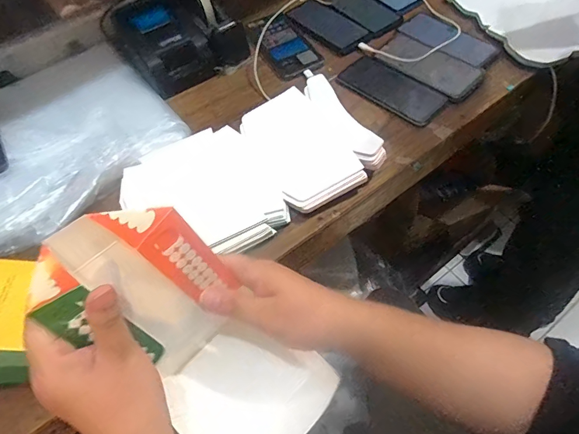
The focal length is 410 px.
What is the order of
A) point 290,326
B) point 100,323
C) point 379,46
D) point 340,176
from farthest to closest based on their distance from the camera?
point 379,46 → point 340,176 → point 290,326 → point 100,323

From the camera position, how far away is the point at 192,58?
642 mm

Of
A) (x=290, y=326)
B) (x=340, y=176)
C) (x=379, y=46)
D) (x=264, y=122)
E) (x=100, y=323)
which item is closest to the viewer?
(x=100, y=323)

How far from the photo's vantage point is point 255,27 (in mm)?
696

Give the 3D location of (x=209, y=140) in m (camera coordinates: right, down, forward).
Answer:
(-0.109, -0.106, 0.562)

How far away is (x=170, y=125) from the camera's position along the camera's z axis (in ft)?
1.89

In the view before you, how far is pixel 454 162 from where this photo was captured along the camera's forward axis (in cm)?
94.9

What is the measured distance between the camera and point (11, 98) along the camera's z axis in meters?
0.62

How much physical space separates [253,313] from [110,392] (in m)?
0.11

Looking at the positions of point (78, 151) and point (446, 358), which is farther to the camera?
point (78, 151)

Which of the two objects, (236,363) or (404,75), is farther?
(404,75)

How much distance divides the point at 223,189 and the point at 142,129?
0.15 m

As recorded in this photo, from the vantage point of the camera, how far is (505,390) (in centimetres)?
33.0

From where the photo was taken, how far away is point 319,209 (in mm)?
509

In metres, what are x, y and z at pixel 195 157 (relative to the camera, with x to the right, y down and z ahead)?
(-0.126, -0.080, 0.550)

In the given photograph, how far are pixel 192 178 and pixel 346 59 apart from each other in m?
0.32

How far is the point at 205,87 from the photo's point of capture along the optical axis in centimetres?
66.2

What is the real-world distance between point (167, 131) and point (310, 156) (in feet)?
0.67

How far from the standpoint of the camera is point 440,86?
605 millimetres

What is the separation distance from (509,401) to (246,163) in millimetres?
384

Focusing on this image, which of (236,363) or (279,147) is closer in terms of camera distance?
(236,363)

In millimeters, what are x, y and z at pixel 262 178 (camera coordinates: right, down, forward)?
(-35, -50, 532)

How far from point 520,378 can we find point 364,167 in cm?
27.5
